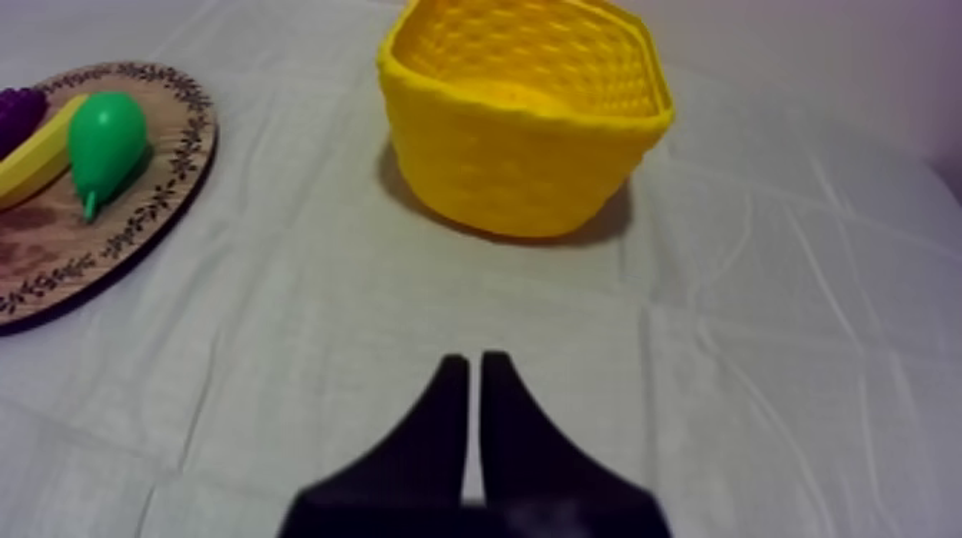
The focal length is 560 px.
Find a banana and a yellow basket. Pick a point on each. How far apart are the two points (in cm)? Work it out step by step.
Banana: at (32, 166), depth ≈ 29.9 cm
Yellow basket: at (506, 152), depth ≈ 30.2 cm
Difference across the image ≈ 34.7 cm
Depth difference = 30.2 - 29.9 = 0.3 cm
Straight-line distance = sqrt(difference across the image^2 + depth difference^2) = sqrt(34.7^2 + 0.3^2) = 34.7 cm
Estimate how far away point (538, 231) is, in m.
0.360
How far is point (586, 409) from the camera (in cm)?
29.4
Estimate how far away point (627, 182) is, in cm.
43.4
